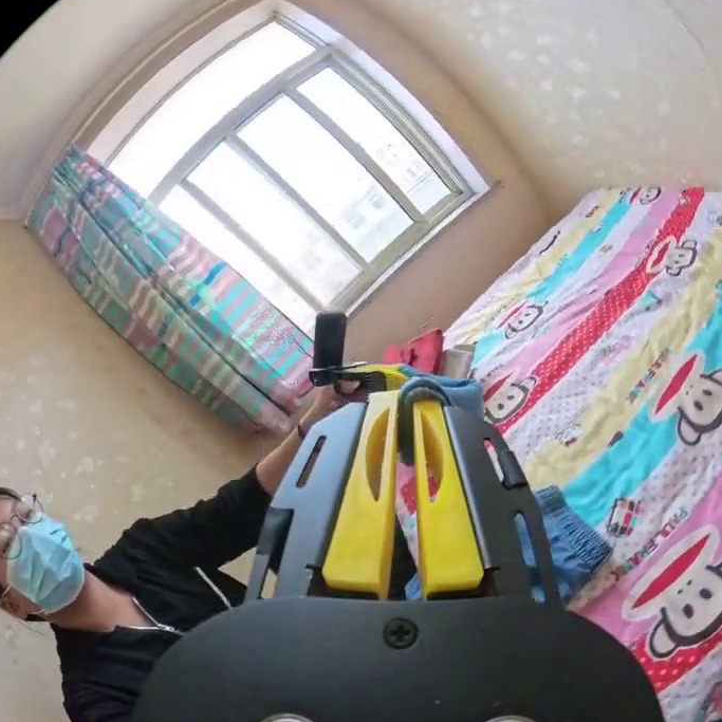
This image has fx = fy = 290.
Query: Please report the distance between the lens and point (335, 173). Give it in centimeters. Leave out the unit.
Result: 163.3
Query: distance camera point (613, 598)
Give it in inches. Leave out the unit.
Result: 9.9
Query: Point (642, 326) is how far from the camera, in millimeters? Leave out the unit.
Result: 539
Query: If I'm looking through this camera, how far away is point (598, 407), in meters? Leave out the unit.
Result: 0.521
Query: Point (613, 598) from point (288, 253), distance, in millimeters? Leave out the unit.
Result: 1978
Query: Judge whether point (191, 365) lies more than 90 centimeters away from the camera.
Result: Yes
